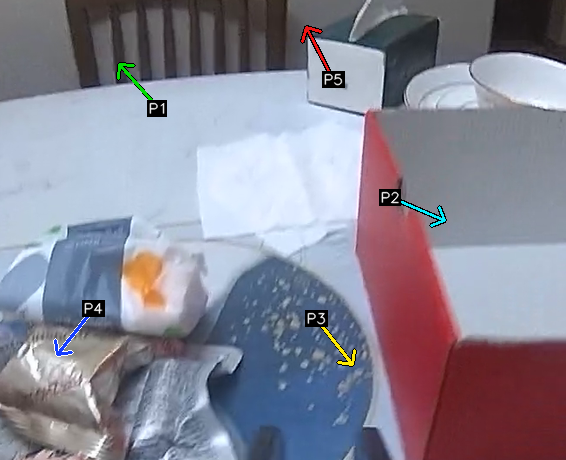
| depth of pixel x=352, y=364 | 365 millimeters |
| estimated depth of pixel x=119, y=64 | 1319 millimeters |
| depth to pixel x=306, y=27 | 1356 millimeters |
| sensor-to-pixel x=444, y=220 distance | 439 millimeters |
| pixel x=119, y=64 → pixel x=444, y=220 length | 1052 millimeters |
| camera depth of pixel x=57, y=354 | 311 millimeters |
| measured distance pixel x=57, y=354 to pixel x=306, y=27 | 1170 millimeters |
